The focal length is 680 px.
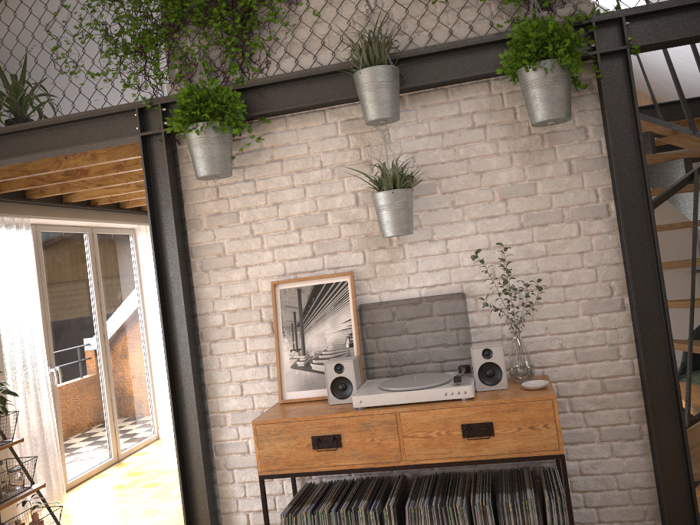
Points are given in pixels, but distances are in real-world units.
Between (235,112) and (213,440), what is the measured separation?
5.37 ft

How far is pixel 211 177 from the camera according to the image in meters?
3.23

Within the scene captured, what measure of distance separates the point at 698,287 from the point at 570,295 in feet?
16.6

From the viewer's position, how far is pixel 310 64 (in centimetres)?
329

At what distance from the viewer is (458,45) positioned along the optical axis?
10.1 feet

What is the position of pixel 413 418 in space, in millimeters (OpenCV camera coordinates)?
(259, 634, 2784)

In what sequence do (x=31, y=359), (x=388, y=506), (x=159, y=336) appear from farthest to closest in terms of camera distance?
(x=159, y=336) > (x=31, y=359) > (x=388, y=506)

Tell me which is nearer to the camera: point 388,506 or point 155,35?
point 388,506

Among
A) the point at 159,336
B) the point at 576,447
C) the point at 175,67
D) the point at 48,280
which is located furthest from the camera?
the point at 159,336

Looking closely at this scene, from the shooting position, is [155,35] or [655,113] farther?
[655,113]

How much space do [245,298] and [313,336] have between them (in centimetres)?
42

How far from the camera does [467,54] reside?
311cm

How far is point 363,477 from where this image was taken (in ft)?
10.7

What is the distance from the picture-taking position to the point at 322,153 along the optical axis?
3310mm

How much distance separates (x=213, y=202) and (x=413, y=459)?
159 centimetres

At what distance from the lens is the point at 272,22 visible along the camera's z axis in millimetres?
3242

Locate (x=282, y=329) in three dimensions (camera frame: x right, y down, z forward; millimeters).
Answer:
(-325, 320, 3293)

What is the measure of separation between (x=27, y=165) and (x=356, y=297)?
93.4 inches

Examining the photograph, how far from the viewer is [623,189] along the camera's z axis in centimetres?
299

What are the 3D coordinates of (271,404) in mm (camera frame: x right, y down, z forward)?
(-386, 699, 3391)

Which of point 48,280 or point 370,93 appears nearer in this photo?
point 370,93

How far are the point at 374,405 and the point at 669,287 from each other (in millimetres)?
5664

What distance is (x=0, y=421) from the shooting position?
439 centimetres
